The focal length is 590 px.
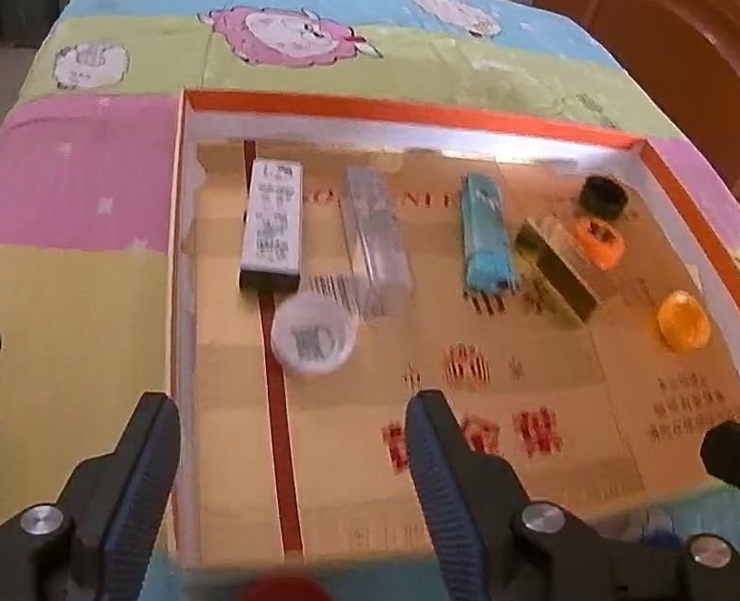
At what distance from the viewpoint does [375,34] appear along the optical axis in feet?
1.42

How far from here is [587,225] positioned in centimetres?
29.8

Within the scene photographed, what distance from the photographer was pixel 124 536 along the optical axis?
0.08 meters

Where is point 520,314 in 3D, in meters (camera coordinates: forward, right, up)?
(0.260, 0.068, -0.007)

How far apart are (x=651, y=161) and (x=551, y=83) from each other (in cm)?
14.4

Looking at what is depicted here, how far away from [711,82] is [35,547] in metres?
0.87

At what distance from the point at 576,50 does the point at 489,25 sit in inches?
3.95

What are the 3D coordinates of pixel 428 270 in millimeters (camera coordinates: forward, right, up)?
(265, 27, 13)

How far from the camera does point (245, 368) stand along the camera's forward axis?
0.21 meters

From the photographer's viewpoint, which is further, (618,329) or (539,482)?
(618,329)

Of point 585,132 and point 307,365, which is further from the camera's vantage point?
point 585,132

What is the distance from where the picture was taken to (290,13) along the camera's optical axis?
1.417 ft

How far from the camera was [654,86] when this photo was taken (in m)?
0.78

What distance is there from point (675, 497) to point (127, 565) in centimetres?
20.4

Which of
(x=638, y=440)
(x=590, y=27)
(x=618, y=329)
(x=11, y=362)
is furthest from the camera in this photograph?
(x=590, y=27)

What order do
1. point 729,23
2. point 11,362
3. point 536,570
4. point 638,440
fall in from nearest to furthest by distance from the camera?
point 536,570
point 11,362
point 638,440
point 729,23

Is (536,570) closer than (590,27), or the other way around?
(536,570)

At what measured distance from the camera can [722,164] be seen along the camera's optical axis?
681 mm

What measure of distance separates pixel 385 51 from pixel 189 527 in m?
0.37

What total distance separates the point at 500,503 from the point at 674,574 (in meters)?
0.03

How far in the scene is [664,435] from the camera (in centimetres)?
24.1

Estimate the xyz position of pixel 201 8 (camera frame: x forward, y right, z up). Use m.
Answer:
(0.408, -0.129, 0.231)

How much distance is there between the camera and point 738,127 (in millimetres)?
644
